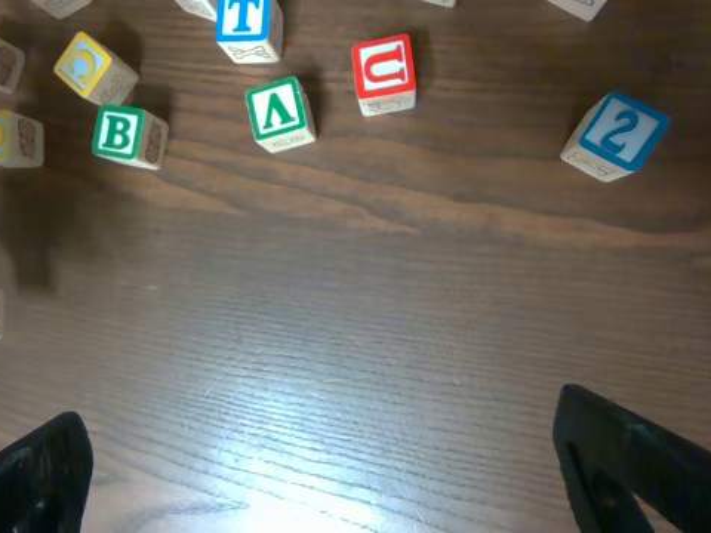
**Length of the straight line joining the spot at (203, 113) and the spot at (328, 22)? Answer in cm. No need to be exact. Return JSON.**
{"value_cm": 9}

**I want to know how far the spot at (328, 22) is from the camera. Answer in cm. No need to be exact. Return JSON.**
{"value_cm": 28}

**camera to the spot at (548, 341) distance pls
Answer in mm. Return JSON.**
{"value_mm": 271}

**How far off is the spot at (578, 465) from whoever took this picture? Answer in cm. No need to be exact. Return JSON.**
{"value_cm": 9}

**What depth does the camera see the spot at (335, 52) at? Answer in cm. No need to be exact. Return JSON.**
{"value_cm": 28}

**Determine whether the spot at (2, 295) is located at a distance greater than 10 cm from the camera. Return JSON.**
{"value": true}

